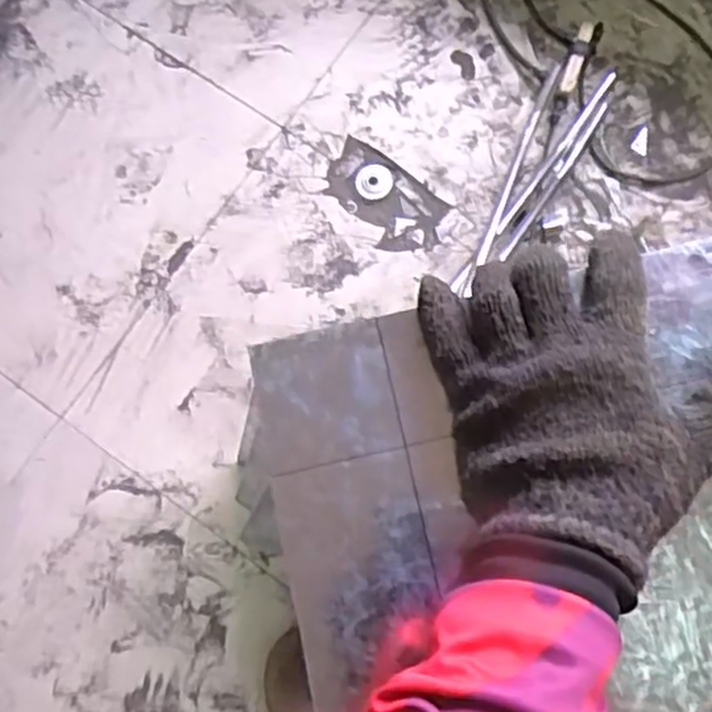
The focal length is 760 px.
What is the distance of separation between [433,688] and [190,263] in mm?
1022

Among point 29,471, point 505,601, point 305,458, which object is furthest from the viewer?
point 29,471

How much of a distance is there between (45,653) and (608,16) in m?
1.35

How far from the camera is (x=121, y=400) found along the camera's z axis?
3.851 ft

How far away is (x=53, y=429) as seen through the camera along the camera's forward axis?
45.37 inches

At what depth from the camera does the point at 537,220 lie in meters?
1.21

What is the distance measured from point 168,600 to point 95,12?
0.96 metres

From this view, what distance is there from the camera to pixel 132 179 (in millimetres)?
1221

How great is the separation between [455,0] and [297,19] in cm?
26.8

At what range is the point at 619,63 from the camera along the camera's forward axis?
1251 millimetres

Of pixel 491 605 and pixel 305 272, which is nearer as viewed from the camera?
pixel 491 605

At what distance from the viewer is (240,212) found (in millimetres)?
1217

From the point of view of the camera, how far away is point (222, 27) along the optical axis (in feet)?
4.15

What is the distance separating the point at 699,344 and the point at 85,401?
38.80 inches

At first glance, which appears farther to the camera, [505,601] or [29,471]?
[29,471]

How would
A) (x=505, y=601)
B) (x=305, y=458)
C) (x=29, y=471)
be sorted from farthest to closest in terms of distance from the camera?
(x=29, y=471) → (x=305, y=458) → (x=505, y=601)

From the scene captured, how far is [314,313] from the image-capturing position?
1.21 metres

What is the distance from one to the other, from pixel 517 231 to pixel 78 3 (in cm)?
82.1

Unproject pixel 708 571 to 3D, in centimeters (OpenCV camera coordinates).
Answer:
(16.8, 10.3, 36.0)

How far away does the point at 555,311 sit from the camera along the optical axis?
355mm

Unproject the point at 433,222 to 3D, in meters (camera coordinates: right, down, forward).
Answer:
(0.126, -0.218, 1.232)

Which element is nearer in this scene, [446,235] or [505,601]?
[505,601]

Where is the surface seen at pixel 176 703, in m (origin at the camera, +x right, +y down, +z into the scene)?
(-0.268, 0.518, 1.126)
